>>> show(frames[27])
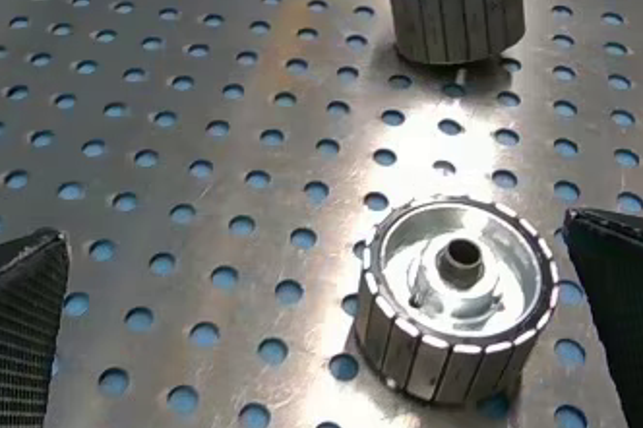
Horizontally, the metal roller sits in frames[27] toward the right.
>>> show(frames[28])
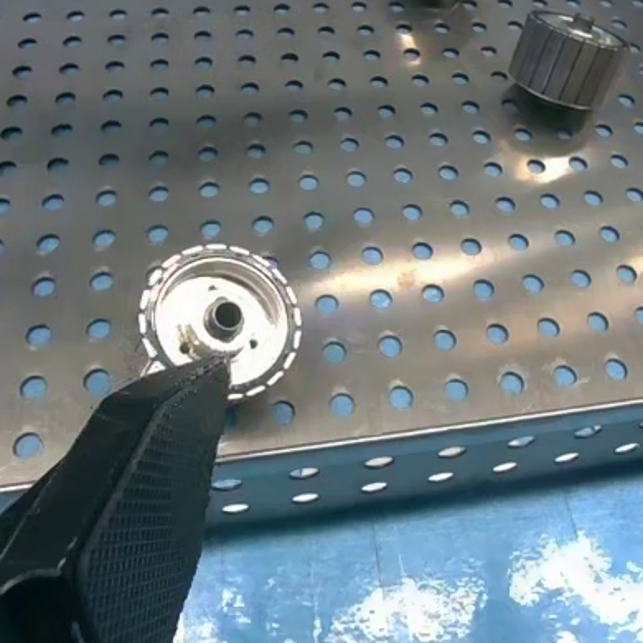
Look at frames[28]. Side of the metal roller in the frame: right.
